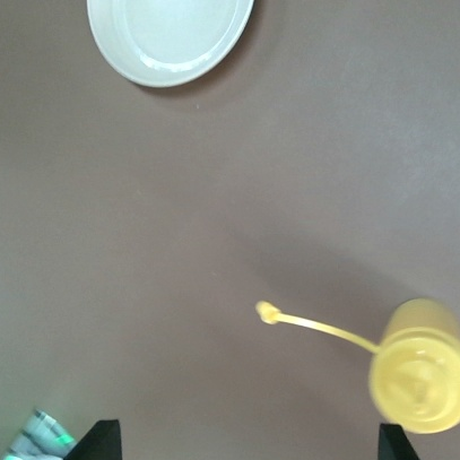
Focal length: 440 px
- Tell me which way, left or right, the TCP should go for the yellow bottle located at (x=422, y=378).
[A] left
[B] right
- [B] right
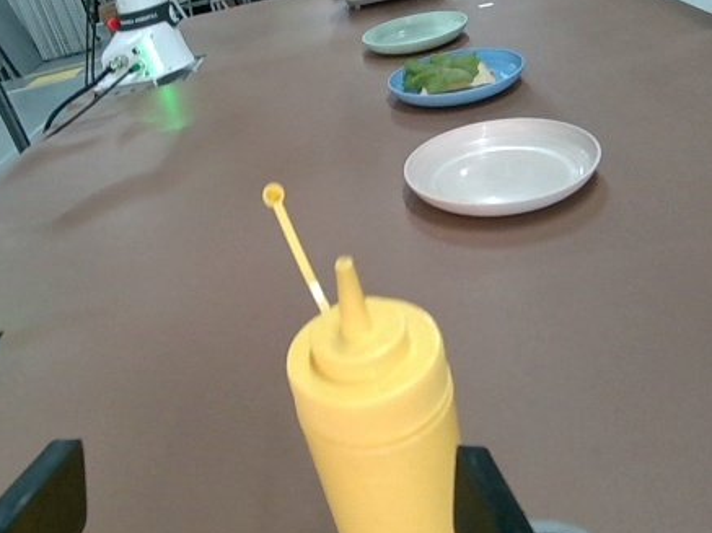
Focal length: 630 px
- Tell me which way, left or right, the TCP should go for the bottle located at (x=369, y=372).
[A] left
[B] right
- [B] right
